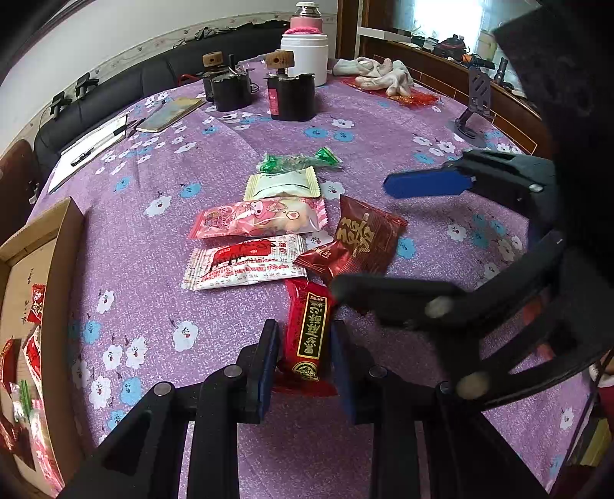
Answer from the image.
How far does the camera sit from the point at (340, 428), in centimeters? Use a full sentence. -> The z-distance from the camera to the point at (340, 428) is 9.9 cm.
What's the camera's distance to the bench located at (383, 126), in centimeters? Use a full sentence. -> Relative to the camera, the bench located at (383, 126) sits at a depth of 25.5 cm.
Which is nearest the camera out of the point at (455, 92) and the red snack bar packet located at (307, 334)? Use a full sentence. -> Comparing how far the point at (455, 92) and the red snack bar packet located at (307, 334) are from the camera, the nearer is the red snack bar packet located at (307, 334).
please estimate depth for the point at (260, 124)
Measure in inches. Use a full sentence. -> Measured from the camera, the point at (260, 124) is 9.4 in away.
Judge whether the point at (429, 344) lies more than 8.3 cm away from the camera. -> Yep.
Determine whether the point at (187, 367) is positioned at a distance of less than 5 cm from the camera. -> Nope.
